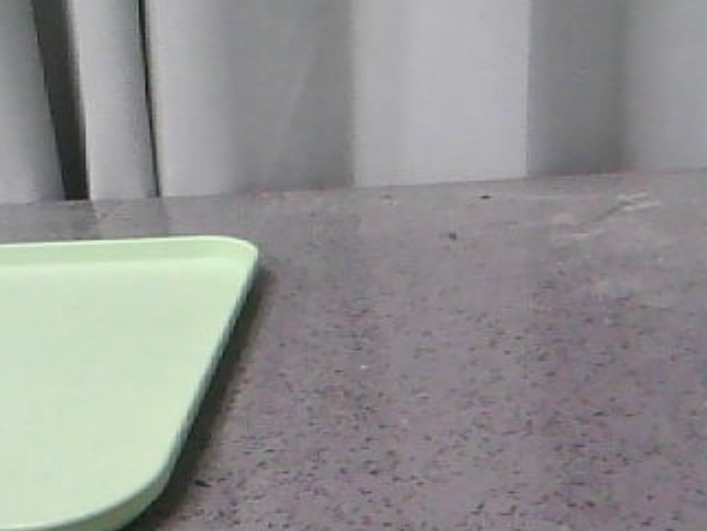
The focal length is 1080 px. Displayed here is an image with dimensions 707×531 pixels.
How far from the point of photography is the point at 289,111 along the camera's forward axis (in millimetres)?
674

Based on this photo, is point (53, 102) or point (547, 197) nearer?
point (547, 197)

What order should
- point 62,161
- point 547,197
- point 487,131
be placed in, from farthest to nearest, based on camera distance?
point 62,161 → point 487,131 → point 547,197

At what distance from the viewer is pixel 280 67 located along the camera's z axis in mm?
664

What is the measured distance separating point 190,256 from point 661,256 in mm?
227

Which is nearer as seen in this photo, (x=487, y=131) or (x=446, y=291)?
(x=446, y=291)

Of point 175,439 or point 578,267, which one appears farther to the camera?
point 578,267

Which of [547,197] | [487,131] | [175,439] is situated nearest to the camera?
[175,439]

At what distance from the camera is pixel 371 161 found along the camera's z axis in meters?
0.681

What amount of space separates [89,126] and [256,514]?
0.422 meters

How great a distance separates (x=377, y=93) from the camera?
2.178ft

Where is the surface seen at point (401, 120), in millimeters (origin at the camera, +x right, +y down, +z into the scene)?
(30, -88, 668)

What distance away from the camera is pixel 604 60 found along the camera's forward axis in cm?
64.8

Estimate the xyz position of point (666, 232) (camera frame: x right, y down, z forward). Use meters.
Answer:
(0.156, -0.016, 0.540)

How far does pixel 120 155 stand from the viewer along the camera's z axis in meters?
0.686

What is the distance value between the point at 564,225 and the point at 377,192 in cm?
13.3

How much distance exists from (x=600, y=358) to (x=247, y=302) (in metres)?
0.163

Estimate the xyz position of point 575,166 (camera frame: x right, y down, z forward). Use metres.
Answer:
(0.137, -0.060, 0.669)

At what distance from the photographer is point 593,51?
0.645 m

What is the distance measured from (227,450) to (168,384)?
5.8 cm

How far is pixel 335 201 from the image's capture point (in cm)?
64.4

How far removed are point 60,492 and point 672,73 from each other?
0.457 meters

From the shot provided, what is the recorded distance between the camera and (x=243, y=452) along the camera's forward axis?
0.351 meters
